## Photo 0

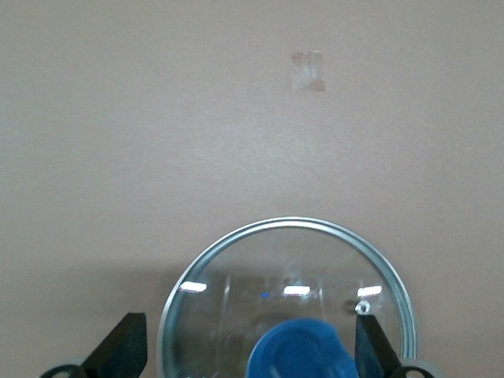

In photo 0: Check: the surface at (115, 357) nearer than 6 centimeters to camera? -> No.
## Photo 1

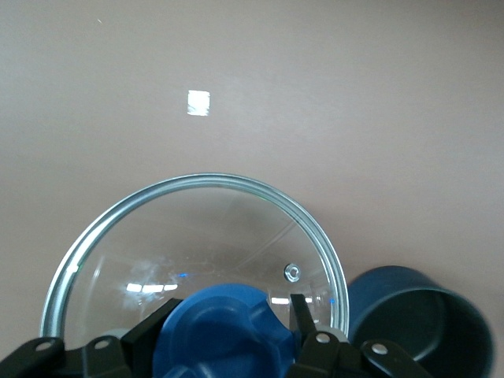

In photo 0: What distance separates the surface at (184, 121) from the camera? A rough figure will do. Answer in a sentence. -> The camera depth at the surface at (184, 121) is 26 centimeters.
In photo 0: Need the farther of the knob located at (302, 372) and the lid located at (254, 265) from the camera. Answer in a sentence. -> When the knob located at (302, 372) and the lid located at (254, 265) are compared by camera distance, the farther is the lid.
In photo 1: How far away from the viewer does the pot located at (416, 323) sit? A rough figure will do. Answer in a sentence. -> The photo places the pot located at (416, 323) at a depth of 42 centimeters.
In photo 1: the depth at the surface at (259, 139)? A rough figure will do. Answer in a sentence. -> Measured from the camera, the surface at (259, 139) is 40 centimeters away.
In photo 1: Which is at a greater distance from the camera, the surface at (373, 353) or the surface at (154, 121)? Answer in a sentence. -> Of the surface at (373, 353) and the surface at (154, 121), the more distant from the viewpoint is the surface at (154, 121).
